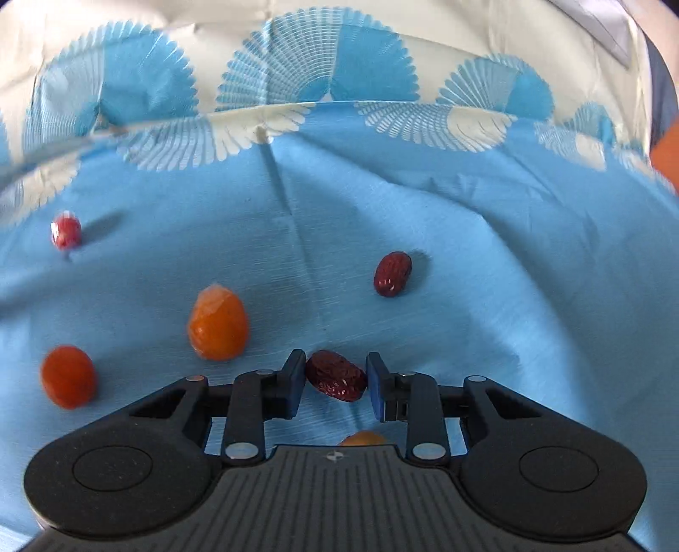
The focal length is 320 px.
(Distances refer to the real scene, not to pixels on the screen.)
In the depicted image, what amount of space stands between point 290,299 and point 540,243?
0.715 feet

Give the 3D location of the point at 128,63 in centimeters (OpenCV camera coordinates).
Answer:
(-25.2, -26.6, 25.1)

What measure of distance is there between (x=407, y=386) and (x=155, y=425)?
0.073m

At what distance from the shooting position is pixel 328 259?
20.8 centimetres

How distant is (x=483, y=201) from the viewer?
25.9 centimetres

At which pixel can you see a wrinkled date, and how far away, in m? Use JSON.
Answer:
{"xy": [335, 375], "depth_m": 0.131}

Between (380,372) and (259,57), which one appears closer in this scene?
(380,372)

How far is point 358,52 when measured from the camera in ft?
1.066

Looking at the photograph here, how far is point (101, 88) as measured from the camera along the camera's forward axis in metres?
0.254

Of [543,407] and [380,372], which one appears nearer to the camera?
[543,407]

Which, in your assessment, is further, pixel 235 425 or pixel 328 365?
pixel 328 365

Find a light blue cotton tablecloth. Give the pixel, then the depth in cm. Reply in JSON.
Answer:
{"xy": [446, 263], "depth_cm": 20.5}

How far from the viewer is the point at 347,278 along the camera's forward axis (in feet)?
0.652

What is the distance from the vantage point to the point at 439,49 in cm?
33.7

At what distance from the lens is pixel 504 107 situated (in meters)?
0.408

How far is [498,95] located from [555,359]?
451 millimetres

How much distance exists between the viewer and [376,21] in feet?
0.984

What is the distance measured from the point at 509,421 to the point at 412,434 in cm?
2.4

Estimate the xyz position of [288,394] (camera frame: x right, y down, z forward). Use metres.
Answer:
(-0.015, 0.034, 0.095)
